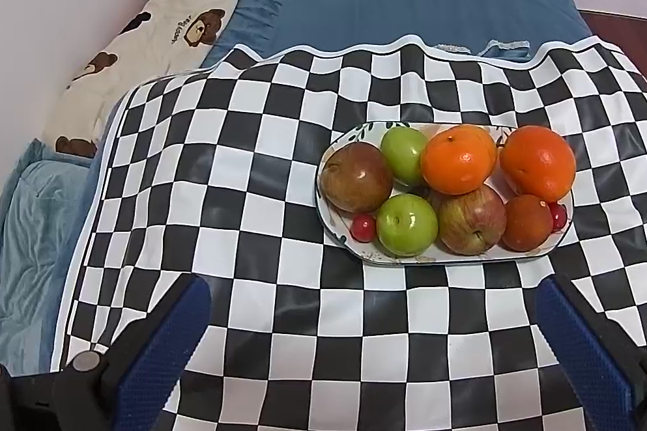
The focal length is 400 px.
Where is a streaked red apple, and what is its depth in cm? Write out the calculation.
Pixel: (471, 219)
Endpoints: (438, 233), (506, 212)
Span in the image = √((506 − 438)² + (233 − 212)²) = 71 px
Actual span ≈ 6.4 cm
Depth = focal length × actual span / span in the image = 400 × 6.4 / 71 = 36.1 cm
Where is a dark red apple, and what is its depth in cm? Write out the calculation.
Pixel: (357, 177)
Endpoints: (330, 205), (382, 154)
Span in the image = √((382 − 330)² + (205 − 154)²) = 73 px
Actual span ≈ 6.6 cm
Depth = focal length × actual span / span in the image = 400 × 6.6 / 73 = 36.2 cm
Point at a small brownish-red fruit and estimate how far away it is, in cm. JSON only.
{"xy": [528, 222], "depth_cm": 34.9}
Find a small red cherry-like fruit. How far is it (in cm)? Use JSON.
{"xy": [363, 227], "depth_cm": 36.2}
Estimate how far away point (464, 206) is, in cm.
34.2
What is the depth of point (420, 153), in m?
0.381
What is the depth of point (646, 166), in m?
0.393
